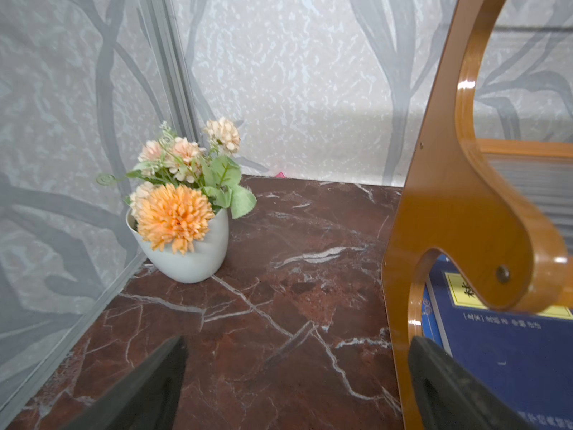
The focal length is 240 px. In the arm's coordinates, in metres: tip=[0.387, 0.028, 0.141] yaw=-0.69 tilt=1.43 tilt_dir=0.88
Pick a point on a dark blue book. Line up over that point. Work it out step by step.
Dark blue book: pixel (557, 362)
Going straight down, the gripper lands: below the picture
Gap right in the picture ≈ 0.185 m
Gap up in the picture ≈ 0.035 m
Picture right, in the arm's axes = (cos(yaw), sin(yaw)) = (cos(-0.69), sin(-0.69)) = (0.771, -0.637)
Picture up, in the arm's axes = (-sin(yaw), cos(yaw)) = (0.637, 0.771)
Move = gap right × picture right + gap up × picture up = 0.185 × (0.771, -0.637) + 0.035 × (0.637, 0.771) = (0.165, -0.091) m
New position = tip + move = (0.387, 0.028) + (0.165, -0.091) = (0.552, -0.063) m
Distance to move = √(0.165² + (-0.091)²) = 0.188 m
Lined up before the move (within 0.02 m)? 0.188 ≥ 0.02, so no
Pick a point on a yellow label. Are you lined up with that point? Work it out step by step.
Yellow label: pixel (464, 296)
Going straight down, the gripper lands: below the picture
Gap right in the picture ≈ 0.145 m
Gap up in the picture ≈ 0.083 m
Picture right, in the arm's axes = (cos(yaw), sin(yaw)) = (cos(-0.69), sin(-0.69)) = (0.771, -0.637)
Picture up, in the arm's axes = (-sin(yaw), cos(yaw)) = (0.637, 0.771)
Move = gap right × picture right + gap up × picture up = 0.145 × (0.771, -0.637) + 0.083 × (0.637, 0.771) = (0.165, -0.028) m
New position = tip + move = (0.387, 0.028) + (0.165, -0.028) = (0.552, 0.000) m
Distance to move = √(0.165² + (-0.028)²) = 0.167 m
Lined up (within 0.02 m)? 0.167 ≥ 0.02, so no
